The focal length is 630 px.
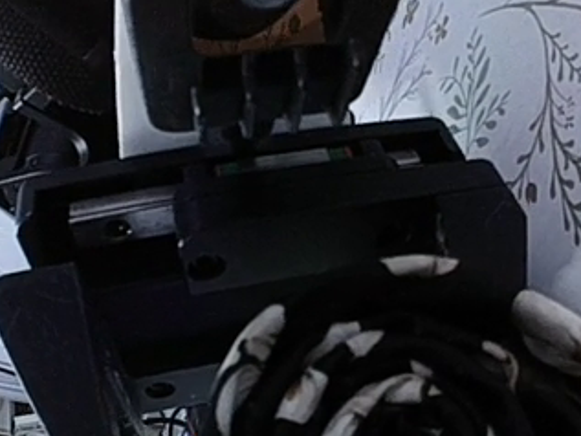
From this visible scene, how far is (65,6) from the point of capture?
155mm

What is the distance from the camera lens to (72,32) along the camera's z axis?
0.522 feet

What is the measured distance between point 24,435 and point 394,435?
136.6 cm

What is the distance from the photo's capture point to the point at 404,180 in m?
0.125

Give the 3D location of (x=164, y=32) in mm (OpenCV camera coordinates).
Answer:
(-17, -24, 79)

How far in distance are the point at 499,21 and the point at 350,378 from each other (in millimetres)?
156

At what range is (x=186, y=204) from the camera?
121 mm

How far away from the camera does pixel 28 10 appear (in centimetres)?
15.1

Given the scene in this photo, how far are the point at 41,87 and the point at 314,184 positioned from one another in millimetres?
101

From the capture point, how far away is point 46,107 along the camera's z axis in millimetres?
203

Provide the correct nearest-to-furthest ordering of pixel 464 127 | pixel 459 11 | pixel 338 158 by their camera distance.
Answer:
pixel 338 158 → pixel 464 127 → pixel 459 11

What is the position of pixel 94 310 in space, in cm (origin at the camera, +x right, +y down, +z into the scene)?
(-3.8, 1.7, 11.7)

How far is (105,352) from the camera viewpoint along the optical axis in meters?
0.117

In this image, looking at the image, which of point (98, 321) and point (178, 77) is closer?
point (178, 77)

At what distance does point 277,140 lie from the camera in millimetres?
135

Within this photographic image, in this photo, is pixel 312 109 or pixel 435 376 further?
pixel 312 109

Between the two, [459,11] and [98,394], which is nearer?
[98,394]

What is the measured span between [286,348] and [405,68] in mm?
210

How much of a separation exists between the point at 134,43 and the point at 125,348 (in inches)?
2.99

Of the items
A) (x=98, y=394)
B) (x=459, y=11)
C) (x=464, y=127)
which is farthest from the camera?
(x=459, y=11)

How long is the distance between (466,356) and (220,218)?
0.055 meters

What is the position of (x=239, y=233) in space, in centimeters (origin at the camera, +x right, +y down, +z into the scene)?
(-1.0, 0.3, 11.8)

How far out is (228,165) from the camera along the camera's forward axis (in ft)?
0.430
